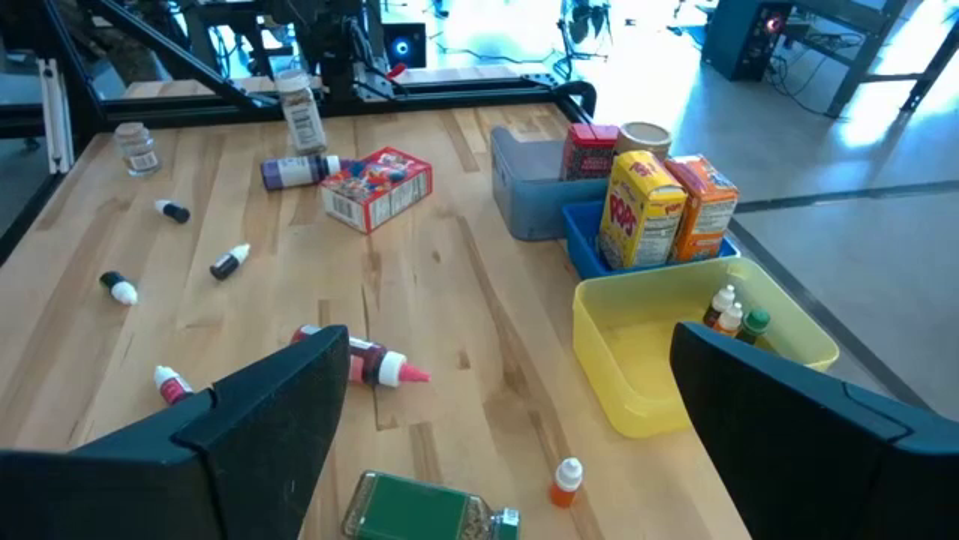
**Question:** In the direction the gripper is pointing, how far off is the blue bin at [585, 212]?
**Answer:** 0.416 m

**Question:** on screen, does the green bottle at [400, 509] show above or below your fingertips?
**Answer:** Below

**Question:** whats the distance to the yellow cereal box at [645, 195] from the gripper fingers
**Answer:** 0.358 m

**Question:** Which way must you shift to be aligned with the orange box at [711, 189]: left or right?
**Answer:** Right

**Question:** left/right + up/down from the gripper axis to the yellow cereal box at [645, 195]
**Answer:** 0.138 m right, then 0.036 m down

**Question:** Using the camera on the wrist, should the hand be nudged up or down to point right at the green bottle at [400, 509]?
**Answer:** Down

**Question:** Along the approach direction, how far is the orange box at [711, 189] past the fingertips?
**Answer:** 0.332 m

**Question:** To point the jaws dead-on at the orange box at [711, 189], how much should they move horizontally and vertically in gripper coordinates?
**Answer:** 0.198 m right, then 0.031 m down

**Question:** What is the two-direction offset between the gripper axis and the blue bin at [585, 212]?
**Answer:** 0.107 m right, then 0.074 m down

